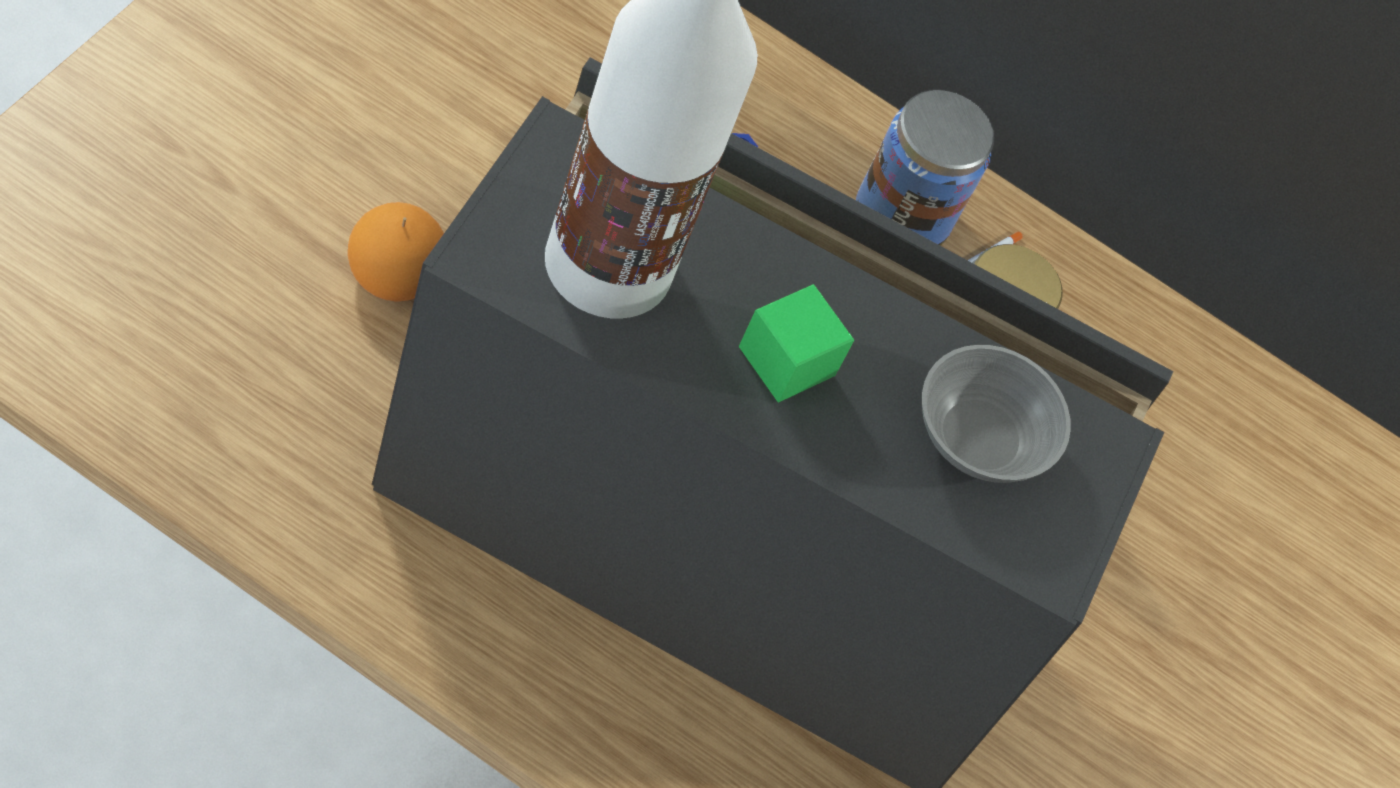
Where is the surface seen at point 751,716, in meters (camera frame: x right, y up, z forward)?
(0.039, -0.244, 1.774)

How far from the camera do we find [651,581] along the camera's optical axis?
5.628 feet

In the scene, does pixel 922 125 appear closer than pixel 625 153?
No

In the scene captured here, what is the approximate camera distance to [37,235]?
1.85 metres

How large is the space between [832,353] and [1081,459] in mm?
193

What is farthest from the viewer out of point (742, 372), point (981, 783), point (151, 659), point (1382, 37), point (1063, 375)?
point (151, 659)

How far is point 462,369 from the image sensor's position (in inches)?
63.55

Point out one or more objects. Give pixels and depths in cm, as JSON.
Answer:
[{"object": "jar", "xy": [929, 163], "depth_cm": 193.1}]

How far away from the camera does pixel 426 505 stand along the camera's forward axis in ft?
5.84

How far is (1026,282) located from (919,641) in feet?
1.33

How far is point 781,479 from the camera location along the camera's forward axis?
5.060ft

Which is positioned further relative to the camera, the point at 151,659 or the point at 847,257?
the point at 151,659

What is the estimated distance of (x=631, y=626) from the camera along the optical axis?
5.837 feet

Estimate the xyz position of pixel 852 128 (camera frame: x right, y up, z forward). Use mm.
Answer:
(137, 238, 2095)

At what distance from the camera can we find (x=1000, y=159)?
2.26m

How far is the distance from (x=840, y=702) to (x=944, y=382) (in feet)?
0.94

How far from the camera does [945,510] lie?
60.63 inches

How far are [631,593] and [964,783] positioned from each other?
0.974 ft
